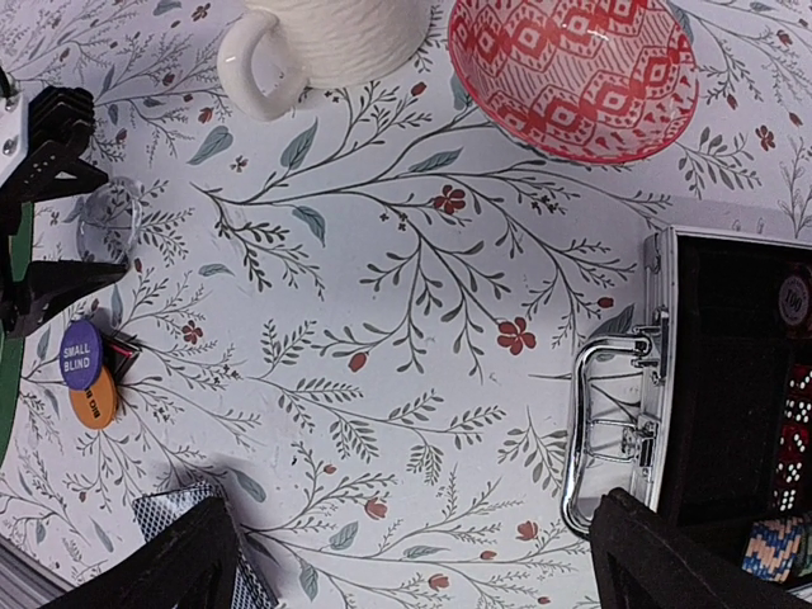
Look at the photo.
For the next grasp on the dark blue round disc at (80, 352), shift left or shift right? Answer: Left, as far as I can tell.
What's the approach-axis offset to the case handle at (636, 345) from the fingertips, in cm? Answer: About 8.7 cm.
Which way is the case handle at (636, 345) from the fingertips, left or right, and how far, in cm? Answer: It's 10.1 cm right.
I want to know the distance between the gripper fingertips and the orange round disc at (94, 405). Use cm. Answer: approx 24.1 cm
Along the approach direction, how far is the dark blue round disc at (80, 352) past the fingertips, in cm? Answer: 12.6 cm.
